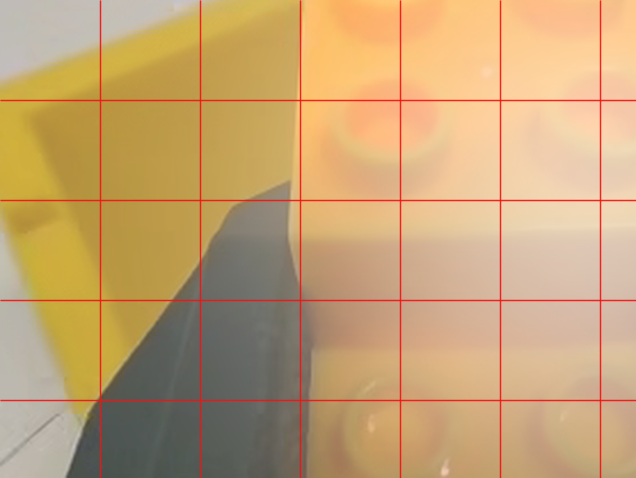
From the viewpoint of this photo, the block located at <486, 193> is 2.8 in away.
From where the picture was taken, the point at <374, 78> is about 3.0 in away.
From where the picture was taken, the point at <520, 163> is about 2.9 in away.
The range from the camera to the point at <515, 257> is 2.8 in.
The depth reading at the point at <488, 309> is 3.1 in.
